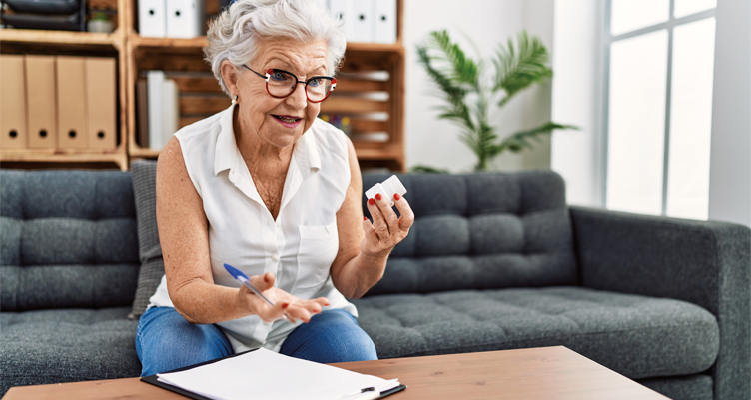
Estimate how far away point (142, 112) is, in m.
2.225
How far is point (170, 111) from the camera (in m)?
2.244
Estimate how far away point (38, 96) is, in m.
2.094
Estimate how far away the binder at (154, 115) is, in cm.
221.3
